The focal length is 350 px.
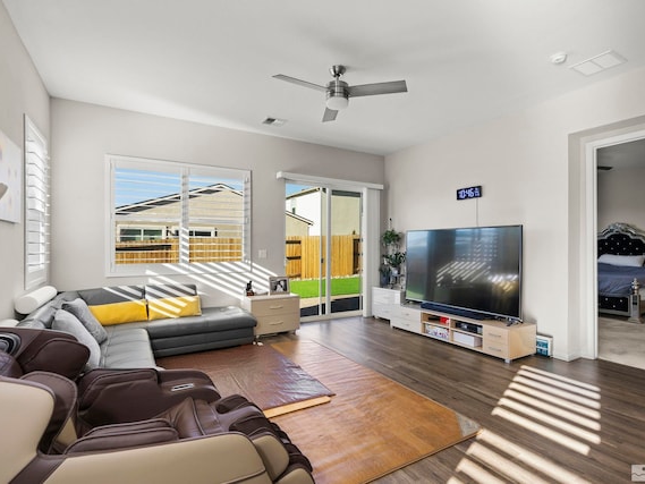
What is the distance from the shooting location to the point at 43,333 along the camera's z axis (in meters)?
1.36

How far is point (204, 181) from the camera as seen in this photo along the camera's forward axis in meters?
4.83

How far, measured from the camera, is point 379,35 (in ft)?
8.76

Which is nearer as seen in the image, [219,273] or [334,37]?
[334,37]

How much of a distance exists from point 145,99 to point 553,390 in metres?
4.93

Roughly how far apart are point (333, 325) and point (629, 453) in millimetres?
3755

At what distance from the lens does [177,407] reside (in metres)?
1.43

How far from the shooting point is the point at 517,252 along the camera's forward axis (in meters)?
3.80

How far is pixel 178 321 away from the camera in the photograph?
3.99 metres

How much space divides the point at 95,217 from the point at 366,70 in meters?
3.43

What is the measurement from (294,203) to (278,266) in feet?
3.51

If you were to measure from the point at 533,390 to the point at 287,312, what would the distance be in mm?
2977

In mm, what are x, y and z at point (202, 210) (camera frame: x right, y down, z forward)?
(-1598, -426, 4810)

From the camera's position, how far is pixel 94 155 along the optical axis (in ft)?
13.8

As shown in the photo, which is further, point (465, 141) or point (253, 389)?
point (465, 141)

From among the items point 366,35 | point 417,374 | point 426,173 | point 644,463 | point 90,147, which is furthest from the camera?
point 426,173

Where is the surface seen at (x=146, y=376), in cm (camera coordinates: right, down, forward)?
(-75, 58, 156)

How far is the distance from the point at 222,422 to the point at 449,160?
4726 millimetres

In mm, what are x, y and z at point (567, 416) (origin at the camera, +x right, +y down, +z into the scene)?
(1755, 1249, 2462)

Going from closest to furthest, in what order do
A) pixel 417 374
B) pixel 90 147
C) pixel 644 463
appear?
pixel 644 463 → pixel 417 374 → pixel 90 147

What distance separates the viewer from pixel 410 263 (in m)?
5.13

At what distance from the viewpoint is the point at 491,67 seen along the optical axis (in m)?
3.09
